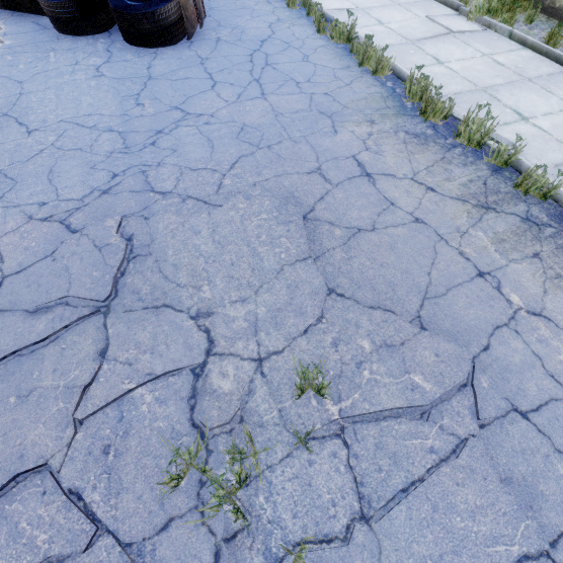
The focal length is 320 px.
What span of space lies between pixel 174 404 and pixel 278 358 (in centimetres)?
86

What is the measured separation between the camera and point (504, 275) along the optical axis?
3.16 meters

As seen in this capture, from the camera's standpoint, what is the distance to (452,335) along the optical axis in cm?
278

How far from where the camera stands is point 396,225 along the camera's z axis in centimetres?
353

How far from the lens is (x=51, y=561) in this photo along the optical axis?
6.18 ft

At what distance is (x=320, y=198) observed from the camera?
3758mm

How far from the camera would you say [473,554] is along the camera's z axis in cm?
191

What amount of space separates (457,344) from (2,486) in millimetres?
3324

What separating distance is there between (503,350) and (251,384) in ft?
6.94

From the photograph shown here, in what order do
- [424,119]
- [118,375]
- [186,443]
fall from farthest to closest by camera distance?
[424,119]
[118,375]
[186,443]

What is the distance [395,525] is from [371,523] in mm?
146

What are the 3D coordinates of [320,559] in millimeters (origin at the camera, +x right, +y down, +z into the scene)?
(229, 1640, 1884)

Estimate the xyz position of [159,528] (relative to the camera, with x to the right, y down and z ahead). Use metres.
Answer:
(-0.76, 1.53, 1.98)

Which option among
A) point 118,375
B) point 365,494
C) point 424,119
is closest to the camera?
point 365,494

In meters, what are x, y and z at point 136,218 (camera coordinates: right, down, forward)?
(-1.58, -0.68, 3.53)

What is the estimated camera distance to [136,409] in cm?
232

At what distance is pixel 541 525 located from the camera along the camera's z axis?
6.66 ft

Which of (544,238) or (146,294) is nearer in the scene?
(146,294)

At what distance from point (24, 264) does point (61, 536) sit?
2.39 m

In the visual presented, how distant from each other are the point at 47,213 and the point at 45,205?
149mm

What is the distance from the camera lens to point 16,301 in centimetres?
290

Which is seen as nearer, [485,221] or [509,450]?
[509,450]
